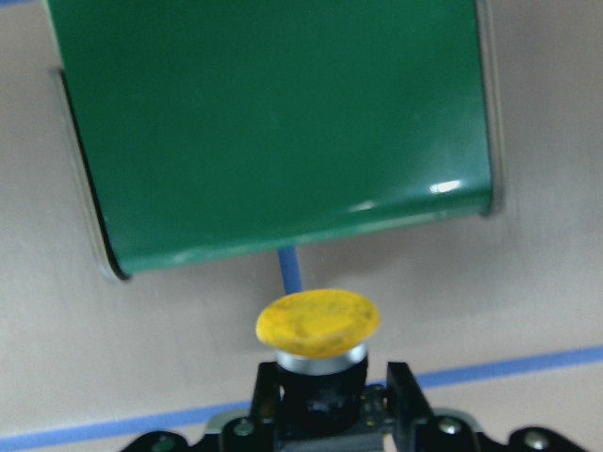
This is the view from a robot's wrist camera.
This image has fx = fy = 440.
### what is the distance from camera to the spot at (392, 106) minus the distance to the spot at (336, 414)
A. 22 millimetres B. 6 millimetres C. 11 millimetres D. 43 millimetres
A. 22 millimetres

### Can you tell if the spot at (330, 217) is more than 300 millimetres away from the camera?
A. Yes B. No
B. No

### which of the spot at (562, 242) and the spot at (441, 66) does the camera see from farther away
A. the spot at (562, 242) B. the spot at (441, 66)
A. the spot at (562, 242)

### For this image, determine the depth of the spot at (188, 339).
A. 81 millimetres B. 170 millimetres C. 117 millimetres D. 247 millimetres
D. 247 millimetres

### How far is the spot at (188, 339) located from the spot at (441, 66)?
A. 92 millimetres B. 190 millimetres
B. 190 millimetres

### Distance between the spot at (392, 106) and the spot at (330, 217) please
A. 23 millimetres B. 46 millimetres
B. 46 millimetres

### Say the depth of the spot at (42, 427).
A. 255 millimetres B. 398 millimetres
A. 255 millimetres

